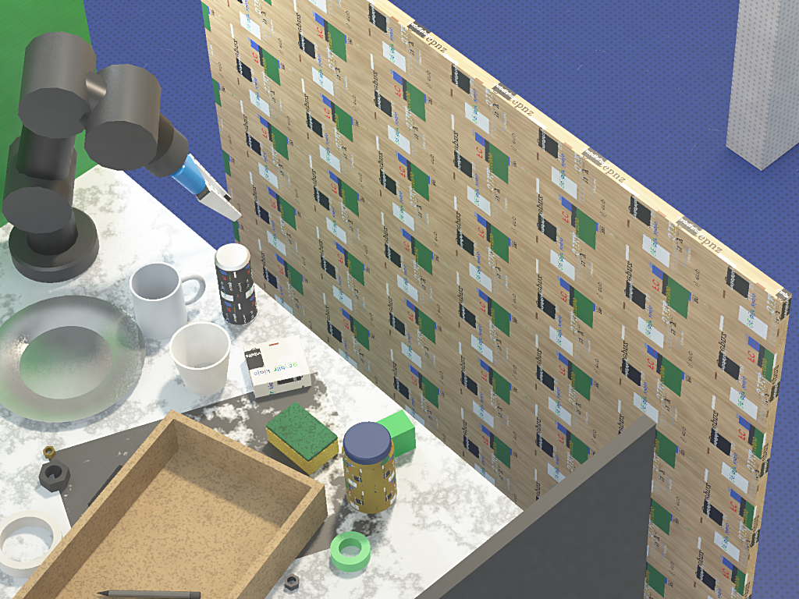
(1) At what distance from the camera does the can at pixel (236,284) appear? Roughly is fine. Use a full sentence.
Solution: The distance from the camera to the can at pixel (236,284) is 11 ft.
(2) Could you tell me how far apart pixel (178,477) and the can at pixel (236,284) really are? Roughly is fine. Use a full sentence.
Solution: The segment joining pixel (178,477) and the can at pixel (236,284) has a length of 1 ft.
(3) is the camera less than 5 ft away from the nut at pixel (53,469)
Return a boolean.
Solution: False
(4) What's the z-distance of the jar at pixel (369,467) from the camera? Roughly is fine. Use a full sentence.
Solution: The camera sees the jar at pixel (369,467) at a depth of 11 ft.
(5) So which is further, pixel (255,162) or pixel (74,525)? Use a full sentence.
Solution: Out of pixel (255,162) and pixel (74,525), the one further from the camera is pixel (255,162).
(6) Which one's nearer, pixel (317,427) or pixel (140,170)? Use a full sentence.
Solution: In this photo, of pixel (317,427) and pixel (140,170), the one closer to the camera is pixel (317,427).
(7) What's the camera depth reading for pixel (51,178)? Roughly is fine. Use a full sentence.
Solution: Pixel (51,178) appears at a camera distance of 12 ft.
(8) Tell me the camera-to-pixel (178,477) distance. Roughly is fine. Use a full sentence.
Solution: The camera sees pixel (178,477) at a depth of 11 ft.
